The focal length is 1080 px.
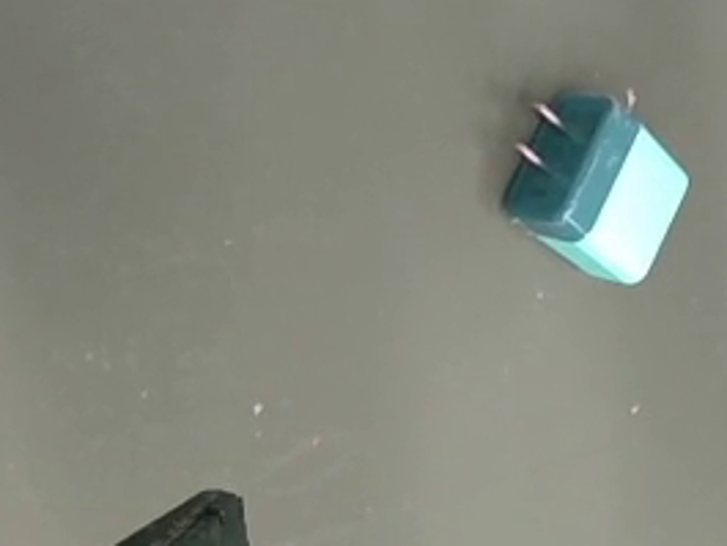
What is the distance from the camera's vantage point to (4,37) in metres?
0.239

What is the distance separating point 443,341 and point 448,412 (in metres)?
0.023

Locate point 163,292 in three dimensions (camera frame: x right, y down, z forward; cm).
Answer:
(-4.8, 0.5, 26.6)

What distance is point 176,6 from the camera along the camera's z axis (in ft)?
0.845

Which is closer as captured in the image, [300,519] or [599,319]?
[300,519]

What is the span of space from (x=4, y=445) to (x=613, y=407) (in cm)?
20.1

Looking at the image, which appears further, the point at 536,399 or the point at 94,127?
the point at 536,399

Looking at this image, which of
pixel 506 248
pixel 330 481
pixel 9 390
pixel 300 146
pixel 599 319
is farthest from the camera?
pixel 599 319

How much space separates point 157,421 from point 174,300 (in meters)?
0.030

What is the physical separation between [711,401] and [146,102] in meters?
0.241

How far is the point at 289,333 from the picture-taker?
28.7 cm

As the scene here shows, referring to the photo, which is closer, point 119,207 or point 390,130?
point 119,207

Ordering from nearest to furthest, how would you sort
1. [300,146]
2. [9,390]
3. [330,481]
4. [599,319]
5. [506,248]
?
[9,390], [300,146], [330,481], [506,248], [599,319]

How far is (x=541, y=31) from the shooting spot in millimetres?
318

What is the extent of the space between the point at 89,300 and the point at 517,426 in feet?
0.475

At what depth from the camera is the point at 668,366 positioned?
0.374 meters

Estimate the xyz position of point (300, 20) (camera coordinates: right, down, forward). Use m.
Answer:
(-0.015, -0.062, 0.275)

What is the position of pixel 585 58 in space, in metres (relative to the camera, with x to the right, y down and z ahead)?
(0.068, -0.065, 0.328)

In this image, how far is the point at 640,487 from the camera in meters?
0.376

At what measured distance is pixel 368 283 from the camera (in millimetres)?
298

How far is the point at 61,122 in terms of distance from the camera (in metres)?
0.247

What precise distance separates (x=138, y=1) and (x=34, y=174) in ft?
0.148

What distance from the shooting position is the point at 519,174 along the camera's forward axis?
318 millimetres
